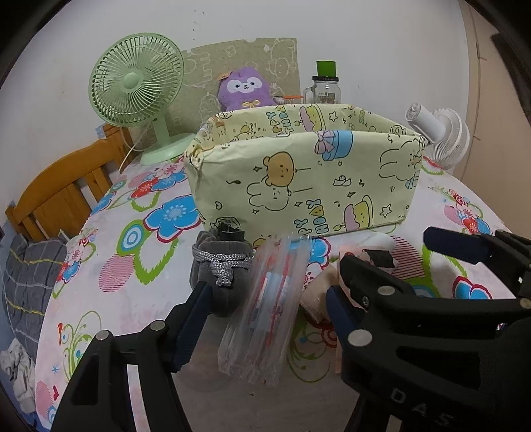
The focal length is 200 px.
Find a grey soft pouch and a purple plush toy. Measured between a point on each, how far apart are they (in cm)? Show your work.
Grey soft pouch: at (222, 263), depth ≈ 11.8 cm
Purple plush toy: at (244, 89), depth ≈ 41.7 cm
Difference in the image plane ≈ 37.5 cm
Depth difference = 41.7 − 11.8 = 29.9 cm
Straight-line distance = √(difference in the image plane² + depth difference²) = √(37.5² + 29.9²) = 48.0 cm
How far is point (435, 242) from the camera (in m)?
0.115
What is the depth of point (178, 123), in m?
0.515
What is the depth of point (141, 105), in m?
0.291
